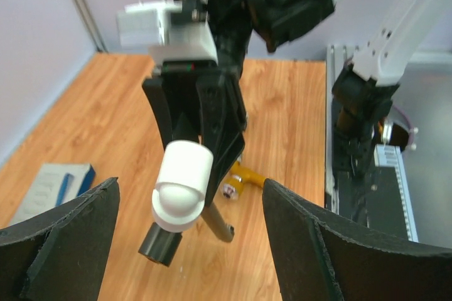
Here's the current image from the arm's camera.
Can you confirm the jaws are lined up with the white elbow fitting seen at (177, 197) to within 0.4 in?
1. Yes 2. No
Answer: 2
